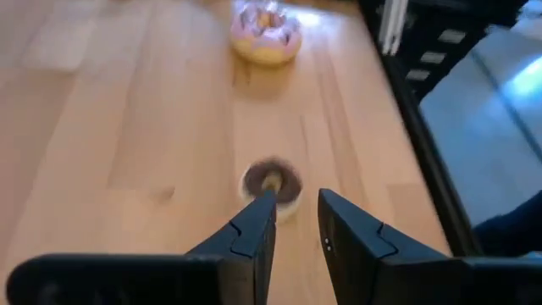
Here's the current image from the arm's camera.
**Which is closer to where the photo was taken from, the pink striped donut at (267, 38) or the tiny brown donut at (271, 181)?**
tiny brown donut

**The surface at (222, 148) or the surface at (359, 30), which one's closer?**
surface at (222, 148)

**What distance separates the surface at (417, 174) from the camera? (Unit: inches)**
10.9

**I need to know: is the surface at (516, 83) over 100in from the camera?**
no

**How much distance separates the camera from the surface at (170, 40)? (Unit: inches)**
12.2

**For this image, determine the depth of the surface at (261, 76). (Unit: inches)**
12.0

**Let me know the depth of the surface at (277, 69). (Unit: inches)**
12.5

